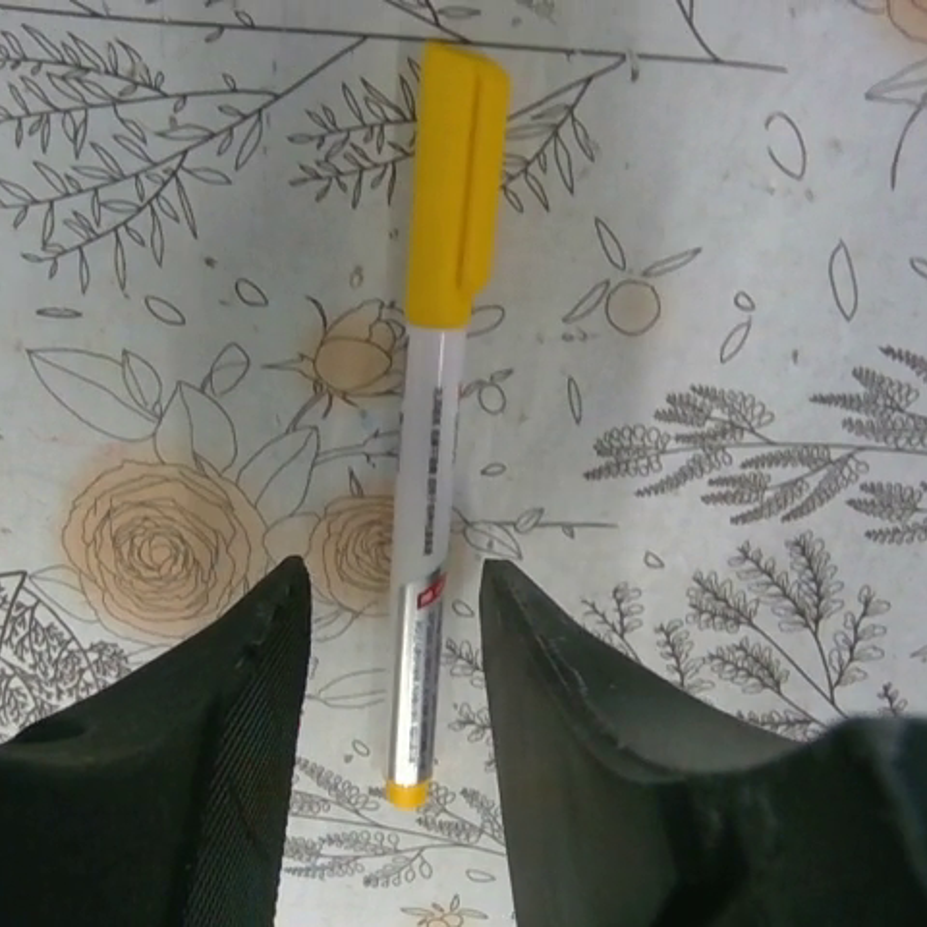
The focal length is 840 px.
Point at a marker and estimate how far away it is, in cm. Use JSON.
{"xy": [464, 82], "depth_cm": 12.3}
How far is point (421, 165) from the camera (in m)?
0.130
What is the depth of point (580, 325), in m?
0.142
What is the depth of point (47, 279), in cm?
14.3
